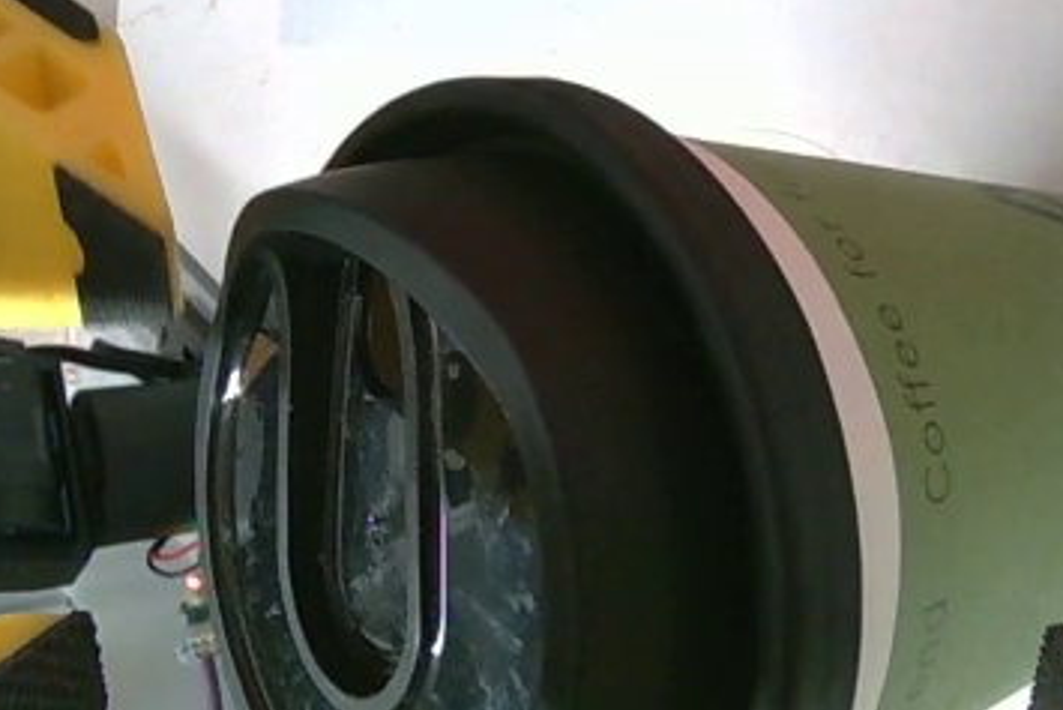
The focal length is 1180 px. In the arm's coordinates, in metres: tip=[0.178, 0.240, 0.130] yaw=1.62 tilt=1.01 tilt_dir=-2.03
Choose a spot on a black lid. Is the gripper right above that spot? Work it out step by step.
Black lid: at (534, 510)
Spot straight below the gripper: (568, 675)
Error right in the image ≈ 0.004 m
Error up in the image ≈ 0.015 m
Image right, in the arm's axes = (cos(yaw), sin(yaw)) = (cos(1.62), sin(1.62)) = (-0.049, 0.999)
Image up, in the arm's axes = (-sin(yaw), cos(yaw)) = (-0.999, -0.049)
Move = error right · image right + error up · image up = 0.004 · (-0.049, 0.999) + 0.015 · (-0.999, -0.049) = (-0.015, 0.003) m
Target = tip + move = (0.178, 0.240) + (-0.015, 0.003) = (0.163, 0.243) m
Length of the move = √((-0.015)² + 0.003²) = 0.015 m
Lined up (within 0.02 m)? 0.015 < 0.02, so yes
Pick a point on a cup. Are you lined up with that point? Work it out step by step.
Cup: at (654, 477)
Spot straight below the gripper: (568, 675)
Error right in the image ≈ 0.008 m
Error up in the image ≈ 0.018 m
Image right, in the arm's axes = (cos(yaw), sin(yaw)) = (cos(1.62), sin(1.62)) = (-0.049, 0.999)
Image up, in the arm's axes = (-sin(yaw), cos(yaw)) = (-0.999, -0.049)
Move = error right · image right + error up · image up = 0.008 · (-0.049, 0.999) + 0.018 · (-0.999, -0.049) = (-0.018, 0.007) m
Target = tip + move = (0.178, 0.240) + (-0.018, 0.007) = (0.160, 0.247) m
Length of the move = √((-0.018)² + 0.007²) = 0.019 m
Lined up (within 0.02 m)? 0.019 < 0.02, so yes
